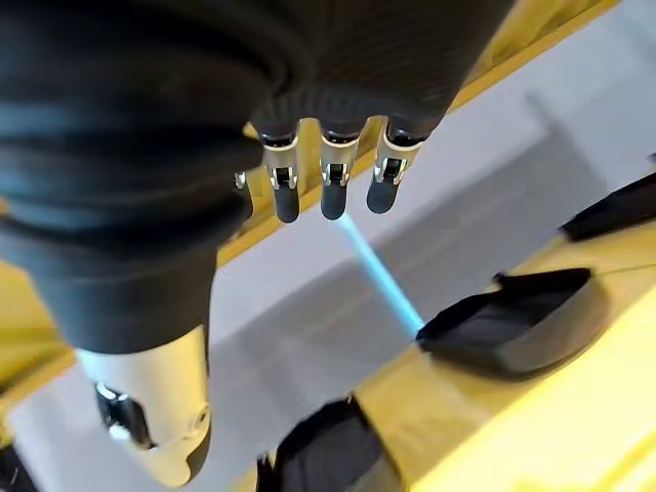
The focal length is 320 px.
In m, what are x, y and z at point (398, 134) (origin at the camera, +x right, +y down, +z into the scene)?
(0.036, -0.053, 0.136)

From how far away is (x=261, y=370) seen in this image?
2.659ft

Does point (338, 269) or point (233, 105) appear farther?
point (338, 269)

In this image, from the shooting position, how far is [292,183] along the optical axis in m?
0.18

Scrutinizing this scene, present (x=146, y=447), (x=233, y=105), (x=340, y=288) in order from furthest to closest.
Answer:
(x=340, y=288) > (x=146, y=447) > (x=233, y=105)

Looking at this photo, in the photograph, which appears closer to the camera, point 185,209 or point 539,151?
point 185,209

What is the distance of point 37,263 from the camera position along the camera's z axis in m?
0.05

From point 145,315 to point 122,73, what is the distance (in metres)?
0.04

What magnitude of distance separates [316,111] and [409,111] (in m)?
0.03

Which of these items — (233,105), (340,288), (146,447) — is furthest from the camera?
(340,288)

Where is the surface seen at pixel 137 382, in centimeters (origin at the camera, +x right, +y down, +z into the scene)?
(-3.6, 2.5, 6.6)

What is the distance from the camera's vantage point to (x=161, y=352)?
0.07 metres

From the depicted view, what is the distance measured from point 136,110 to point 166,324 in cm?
3.7

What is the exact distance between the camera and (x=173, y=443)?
3.06 inches

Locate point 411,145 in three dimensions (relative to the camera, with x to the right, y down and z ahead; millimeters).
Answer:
(45, -53, 146)

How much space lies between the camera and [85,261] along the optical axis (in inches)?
2.00

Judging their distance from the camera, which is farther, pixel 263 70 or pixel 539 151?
pixel 539 151

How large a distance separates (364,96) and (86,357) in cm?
8.2

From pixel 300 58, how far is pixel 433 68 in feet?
0.11

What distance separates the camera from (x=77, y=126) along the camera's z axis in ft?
0.14

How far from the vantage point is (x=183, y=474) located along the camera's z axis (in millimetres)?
84

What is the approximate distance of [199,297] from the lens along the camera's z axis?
67mm
